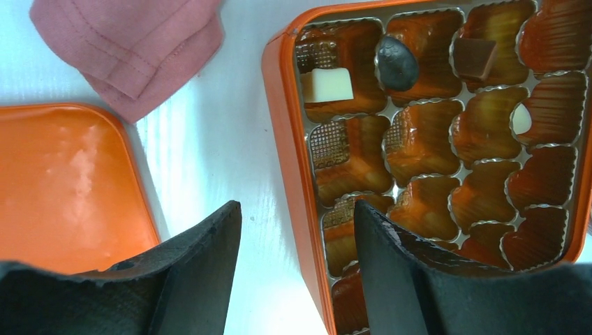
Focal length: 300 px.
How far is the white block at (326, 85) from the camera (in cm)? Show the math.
Real size ≈ 1.6 cm
Edge pixels: (325, 69), (328, 101)
Size in the image = √((328 − 325)² + (101 − 69)²) = 32 px
Depth = focal length × real size / size in the image = 300 × 1.6 / 32 = 15.0 cm
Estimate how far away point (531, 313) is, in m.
0.040
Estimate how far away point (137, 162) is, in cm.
16.7
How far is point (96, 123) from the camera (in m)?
0.153
